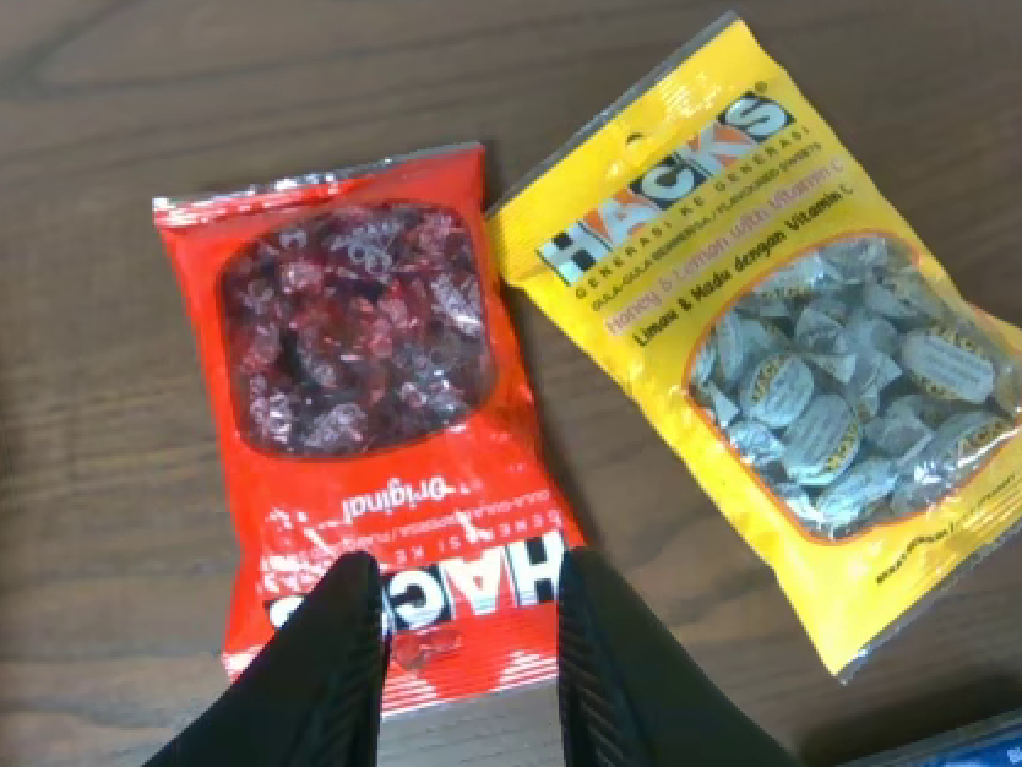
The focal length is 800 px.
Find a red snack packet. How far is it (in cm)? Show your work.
Location: (359, 351)
Opposite edges: (327, 174), (421, 705)
Size in pixels = √((421 - 327)² + (705 - 174)²) = 539 px
Real size ≈ 16.4 cm
Distance = focal length × real size / size in pixels = 800 × 16.4 / 539 = 24.3 cm
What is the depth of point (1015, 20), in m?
0.272
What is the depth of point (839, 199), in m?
0.236
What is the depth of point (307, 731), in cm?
5.7
